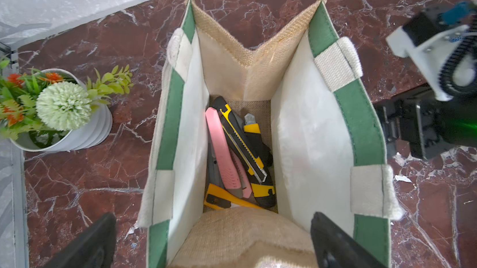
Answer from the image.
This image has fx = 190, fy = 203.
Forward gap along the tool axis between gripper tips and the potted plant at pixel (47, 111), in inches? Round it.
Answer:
Roughly 6 in.
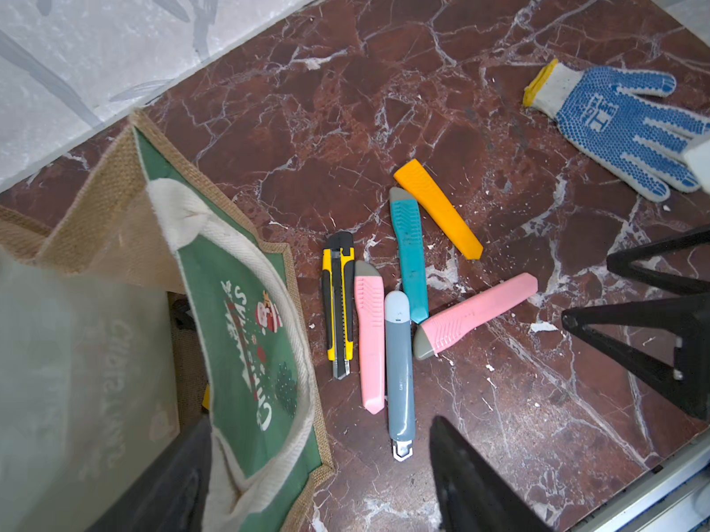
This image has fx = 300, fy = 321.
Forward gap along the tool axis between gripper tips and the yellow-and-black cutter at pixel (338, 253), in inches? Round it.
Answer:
Roughly 10 in.
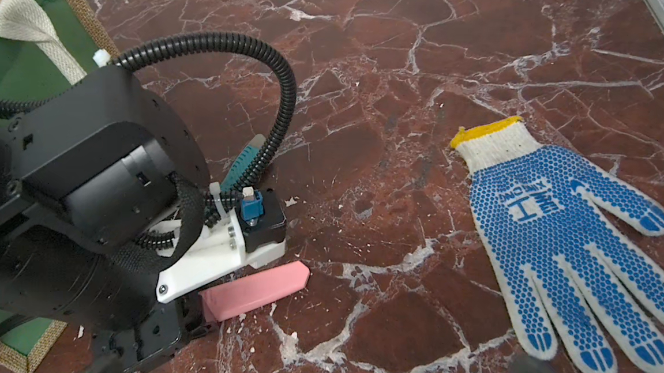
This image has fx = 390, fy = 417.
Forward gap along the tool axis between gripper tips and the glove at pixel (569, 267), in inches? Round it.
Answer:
Roughly 7 in.
